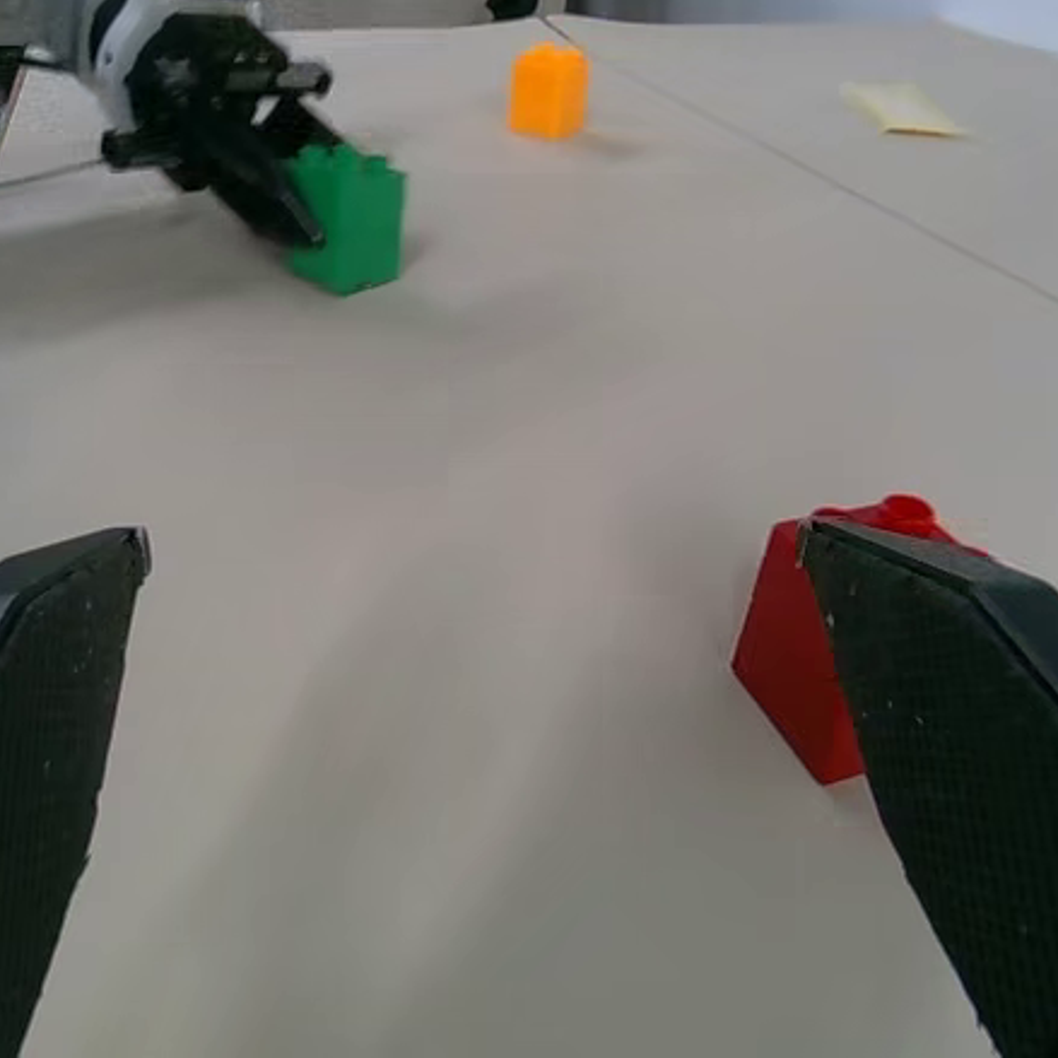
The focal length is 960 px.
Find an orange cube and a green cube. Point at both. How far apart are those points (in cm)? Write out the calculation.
Orange cube: at (553, 71), depth: about 49.2 cm
Green cube: at (348, 189), depth: about 31.4 cm
Difference in the image plane: about 14.6 cm
Depth difference = 49.2 - 31.4 = 17.8 cm
Distance = sqrt(difference in the image plane^2 + depth difference^2) = sqrt(14.6^2 + 17.8^2) = 23.0 cm
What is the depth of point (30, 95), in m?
0.553
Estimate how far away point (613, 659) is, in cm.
19.9
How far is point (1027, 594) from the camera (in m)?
0.075
